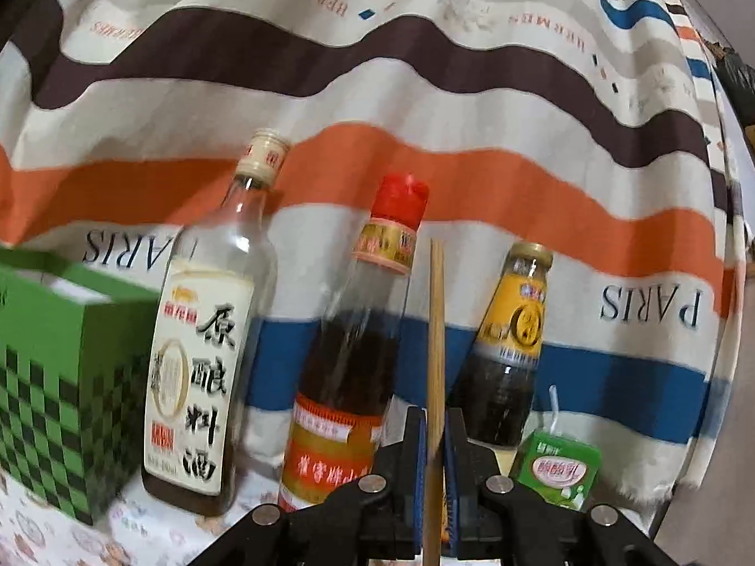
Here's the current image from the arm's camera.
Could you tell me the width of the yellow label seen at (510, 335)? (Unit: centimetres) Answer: Close to 4.1 centimetres.
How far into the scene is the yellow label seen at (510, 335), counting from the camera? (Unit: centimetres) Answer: That's 22.5 centimetres.
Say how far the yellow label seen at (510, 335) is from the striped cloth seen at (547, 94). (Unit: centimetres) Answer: My estimate is 21.2 centimetres.
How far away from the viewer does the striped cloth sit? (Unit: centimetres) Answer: Maybe 23.2 centimetres.
